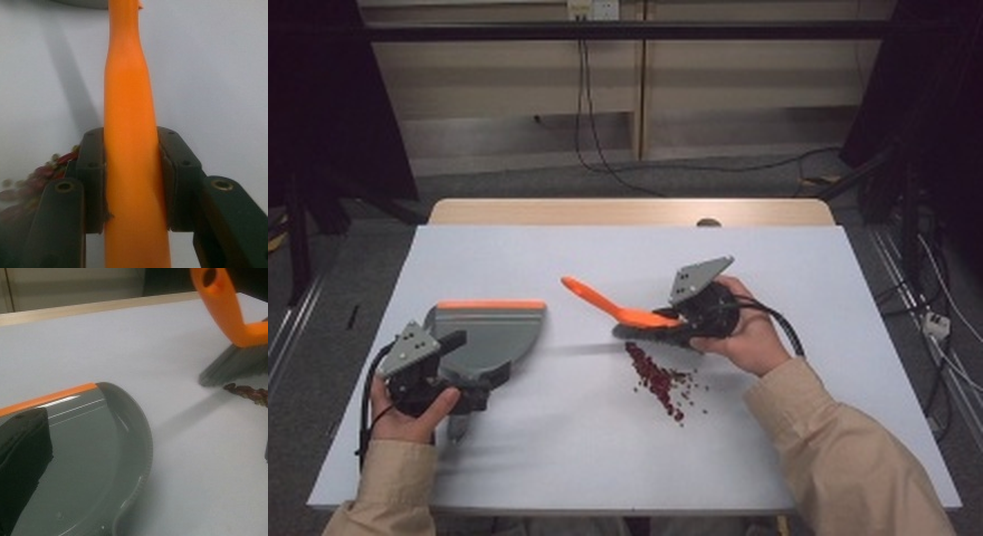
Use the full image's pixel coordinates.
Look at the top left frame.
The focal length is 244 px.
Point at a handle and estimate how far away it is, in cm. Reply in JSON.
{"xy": [129, 84], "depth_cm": 9.6}
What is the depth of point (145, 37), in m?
0.228
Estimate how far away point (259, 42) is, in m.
0.245
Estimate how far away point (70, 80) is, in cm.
19.1
